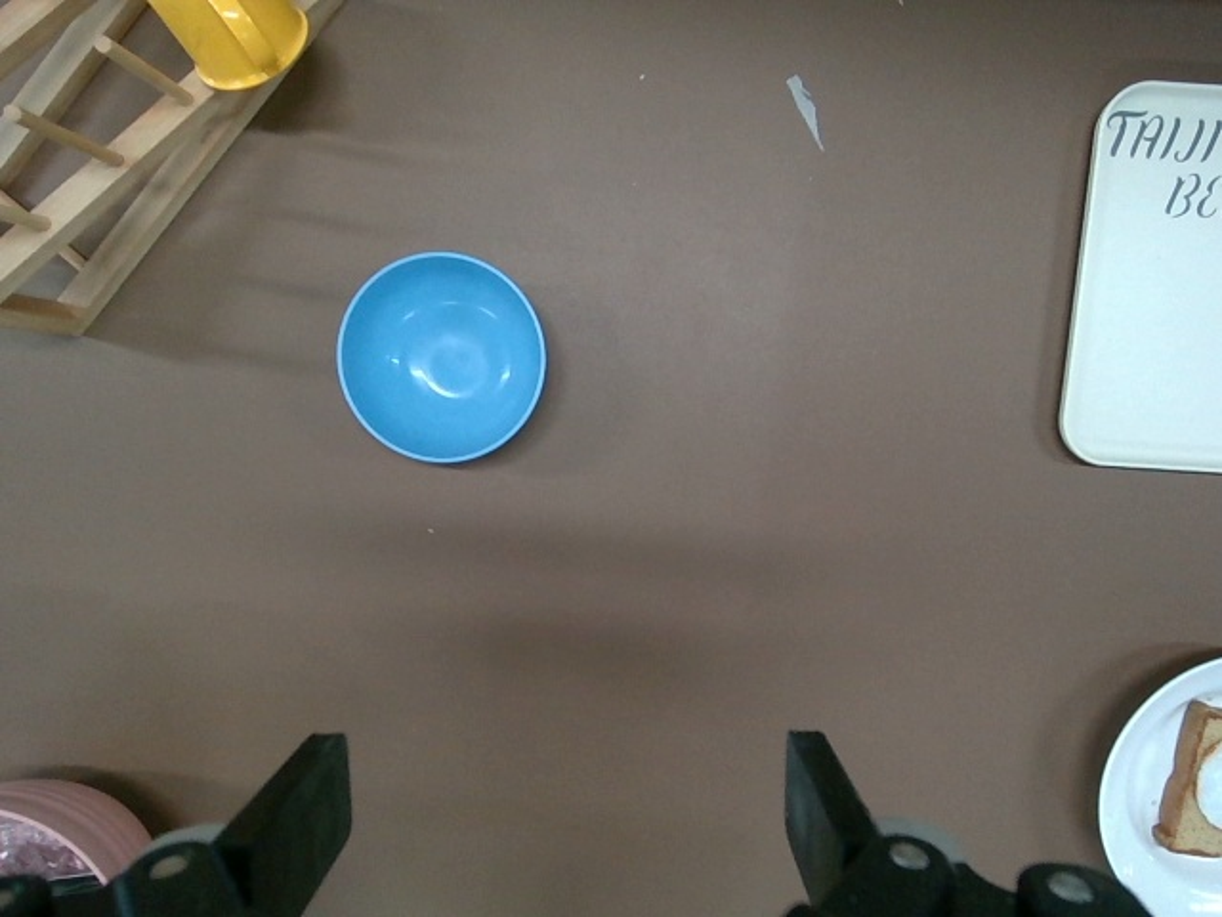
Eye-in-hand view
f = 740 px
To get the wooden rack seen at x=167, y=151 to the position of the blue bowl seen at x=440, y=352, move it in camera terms 0.159 m to the right, 0.118 m down and 0.052 m forward.
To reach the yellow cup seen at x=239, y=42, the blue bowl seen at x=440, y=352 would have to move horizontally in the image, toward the left.
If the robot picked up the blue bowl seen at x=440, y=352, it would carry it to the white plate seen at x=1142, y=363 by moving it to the right in the frame.
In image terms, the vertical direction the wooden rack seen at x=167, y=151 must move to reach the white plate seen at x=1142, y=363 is down.
